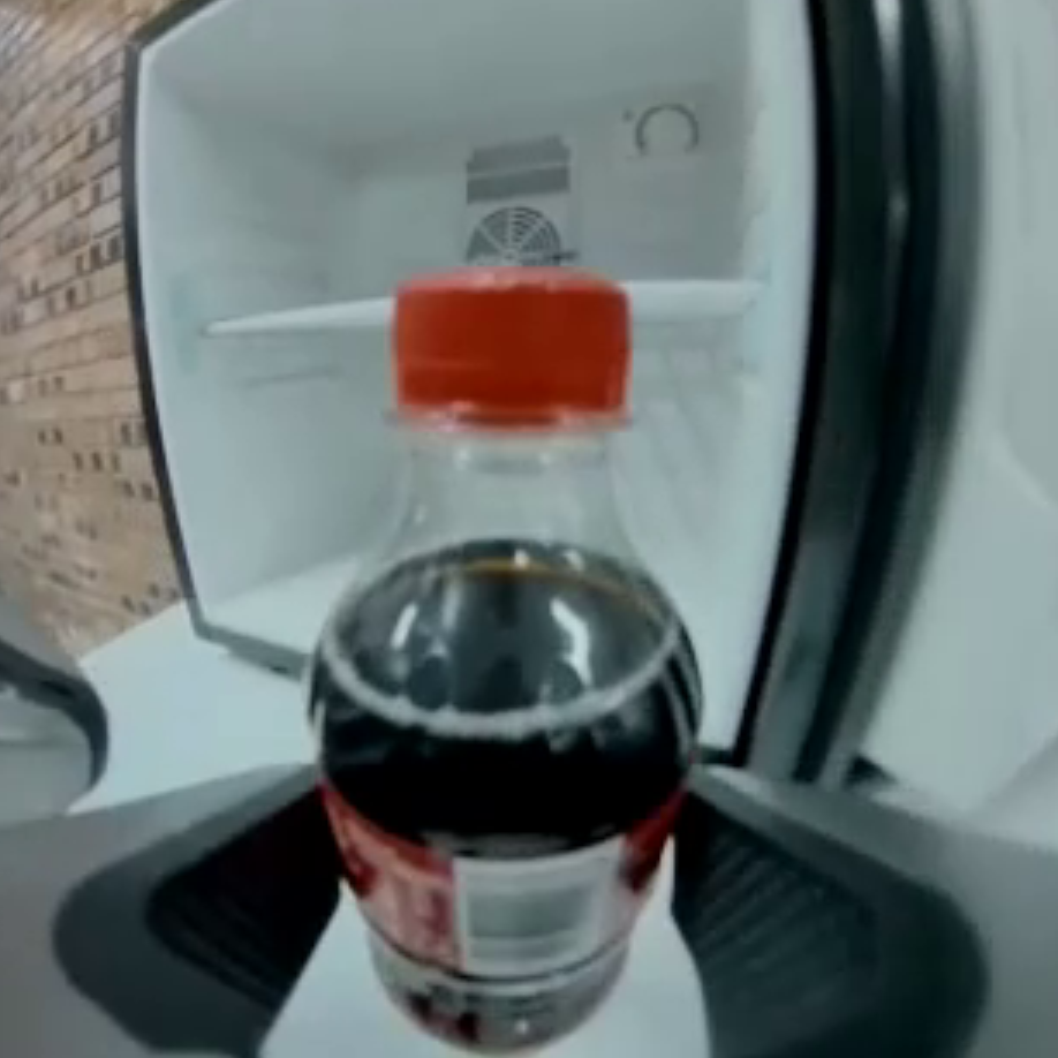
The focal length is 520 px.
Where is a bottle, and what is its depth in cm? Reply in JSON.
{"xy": [506, 686], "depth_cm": 5.6}
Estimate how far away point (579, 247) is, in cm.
37.7
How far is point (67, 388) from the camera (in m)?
0.971
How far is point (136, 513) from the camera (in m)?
1.007
